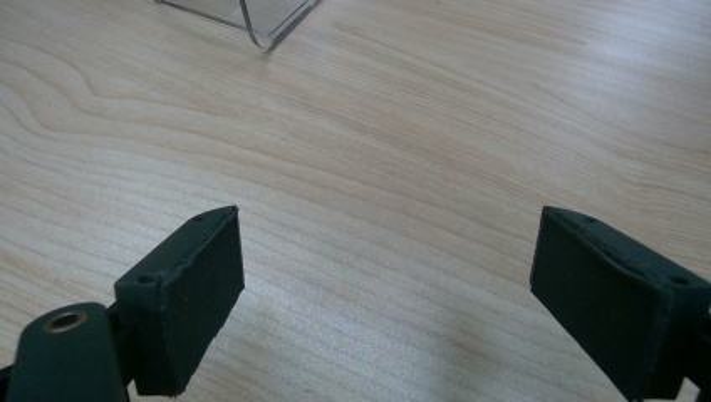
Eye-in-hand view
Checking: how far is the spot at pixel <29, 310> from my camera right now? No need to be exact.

114 millimeters.

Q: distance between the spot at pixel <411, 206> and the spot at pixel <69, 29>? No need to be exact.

203 millimeters.

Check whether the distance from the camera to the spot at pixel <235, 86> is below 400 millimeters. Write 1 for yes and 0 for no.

1

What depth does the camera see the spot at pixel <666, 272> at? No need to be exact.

62 millimeters.

